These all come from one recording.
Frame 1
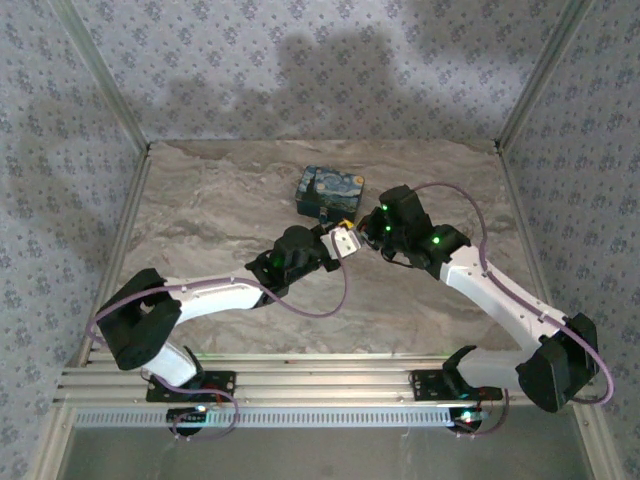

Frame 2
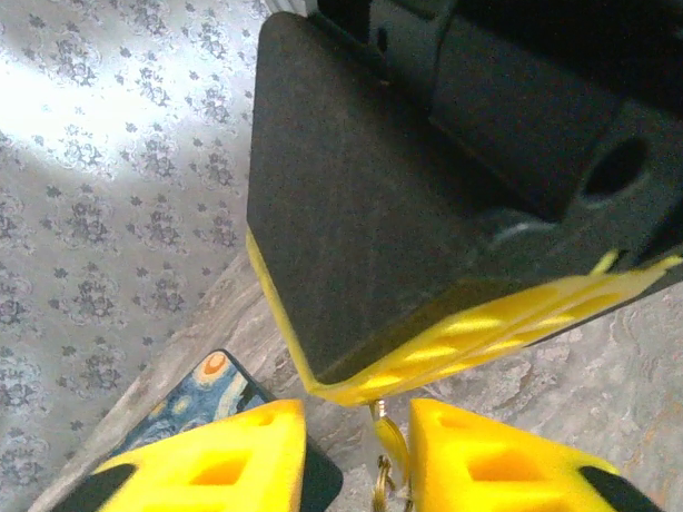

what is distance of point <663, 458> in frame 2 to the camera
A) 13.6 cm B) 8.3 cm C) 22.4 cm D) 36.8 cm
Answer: C
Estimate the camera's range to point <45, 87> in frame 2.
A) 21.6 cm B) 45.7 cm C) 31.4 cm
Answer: B
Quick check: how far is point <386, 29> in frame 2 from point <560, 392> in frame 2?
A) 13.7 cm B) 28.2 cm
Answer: B
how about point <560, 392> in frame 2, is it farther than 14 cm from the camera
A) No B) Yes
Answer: B
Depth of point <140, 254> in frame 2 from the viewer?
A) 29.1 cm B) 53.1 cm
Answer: B
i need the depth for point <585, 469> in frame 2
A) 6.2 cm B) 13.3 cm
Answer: A
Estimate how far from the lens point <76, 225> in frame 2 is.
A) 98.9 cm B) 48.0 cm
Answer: B
